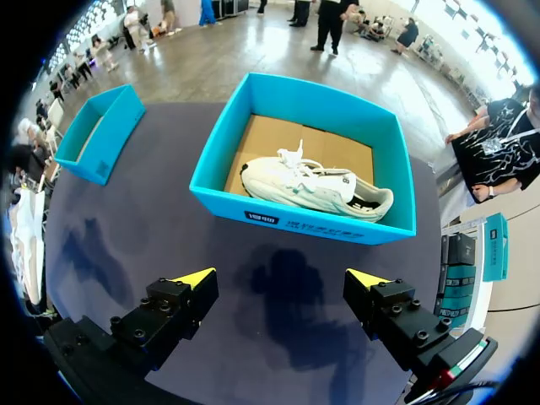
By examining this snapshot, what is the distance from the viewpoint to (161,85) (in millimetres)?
1494

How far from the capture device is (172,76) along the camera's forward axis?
1.56m

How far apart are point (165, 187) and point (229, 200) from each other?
0.809ft

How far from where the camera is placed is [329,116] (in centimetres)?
39.0

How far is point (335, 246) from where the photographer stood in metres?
0.36

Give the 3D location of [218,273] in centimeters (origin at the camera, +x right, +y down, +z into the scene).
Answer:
(-12.8, 13.3, 32.3)

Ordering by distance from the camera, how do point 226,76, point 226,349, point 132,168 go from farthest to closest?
point 226,76 → point 132,168 → point 226,349

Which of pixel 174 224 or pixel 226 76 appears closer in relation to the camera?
pixel 174 224

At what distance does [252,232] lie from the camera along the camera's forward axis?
0.35 m

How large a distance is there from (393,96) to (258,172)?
283.5 cm

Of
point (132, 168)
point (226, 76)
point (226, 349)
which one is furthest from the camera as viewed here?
point (226, 76)

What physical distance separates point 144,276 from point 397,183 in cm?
59.9

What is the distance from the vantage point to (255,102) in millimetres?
390

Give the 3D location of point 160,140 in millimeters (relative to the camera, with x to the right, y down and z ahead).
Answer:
(-345, -191, 394)

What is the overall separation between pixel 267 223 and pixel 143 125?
0.54m

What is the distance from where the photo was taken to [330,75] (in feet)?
5.86

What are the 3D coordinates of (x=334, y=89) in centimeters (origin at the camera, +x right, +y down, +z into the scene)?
(11.6, -26.0, 31.8)

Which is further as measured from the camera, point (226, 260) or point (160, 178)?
point (160, 178)

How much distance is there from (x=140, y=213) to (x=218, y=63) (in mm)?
2399

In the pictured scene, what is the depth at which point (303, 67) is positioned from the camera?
70.11 inches

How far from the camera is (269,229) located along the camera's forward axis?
14.19 inches

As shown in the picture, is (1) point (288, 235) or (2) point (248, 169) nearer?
(2) point (248, 169)

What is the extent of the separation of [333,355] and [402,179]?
0.42m
